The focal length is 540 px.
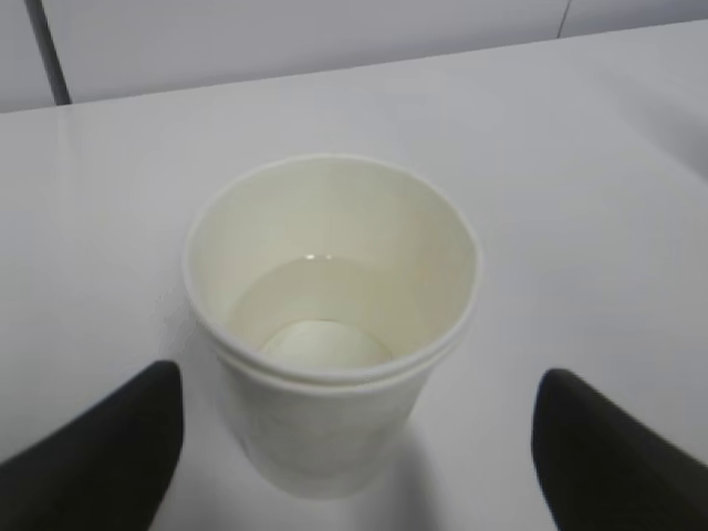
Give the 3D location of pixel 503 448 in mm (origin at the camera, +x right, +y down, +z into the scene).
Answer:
(49, 66, 181)

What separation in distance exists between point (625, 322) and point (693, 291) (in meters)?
0.044

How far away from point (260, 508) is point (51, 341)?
0.099 metres

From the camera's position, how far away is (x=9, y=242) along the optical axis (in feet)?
0.761

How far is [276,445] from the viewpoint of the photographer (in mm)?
139

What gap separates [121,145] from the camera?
0.960ft

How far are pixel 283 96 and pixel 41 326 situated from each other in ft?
0.672

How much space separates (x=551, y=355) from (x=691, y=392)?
0.051 metres

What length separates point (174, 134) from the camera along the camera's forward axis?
1.001 ft

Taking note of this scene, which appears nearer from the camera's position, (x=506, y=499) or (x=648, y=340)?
(x=506, y=499)

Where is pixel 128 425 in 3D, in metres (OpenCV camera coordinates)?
(-0.035, 0.028, 0.086)

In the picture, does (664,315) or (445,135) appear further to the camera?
(445,135)

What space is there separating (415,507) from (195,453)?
70mm

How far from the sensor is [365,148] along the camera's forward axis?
1.021ft

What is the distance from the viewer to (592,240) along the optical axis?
266 millimetres

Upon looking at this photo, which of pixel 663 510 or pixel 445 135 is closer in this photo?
pixel 663 510

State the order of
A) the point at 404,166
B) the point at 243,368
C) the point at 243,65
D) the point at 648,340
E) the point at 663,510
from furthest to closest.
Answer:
the point at 243,65
the point at 404,166
the point at 648,340
the point at 243,368
the point at 663,510

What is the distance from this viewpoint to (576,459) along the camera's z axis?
91 millimetres

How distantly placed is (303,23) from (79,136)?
0.158m

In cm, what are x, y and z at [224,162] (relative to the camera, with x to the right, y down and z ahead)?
(-6.9, -4.5, 28.9)

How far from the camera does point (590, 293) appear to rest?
23.9 cm

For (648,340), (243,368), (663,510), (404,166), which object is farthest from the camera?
(404,166)

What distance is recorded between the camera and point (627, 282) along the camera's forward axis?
0.246 meters
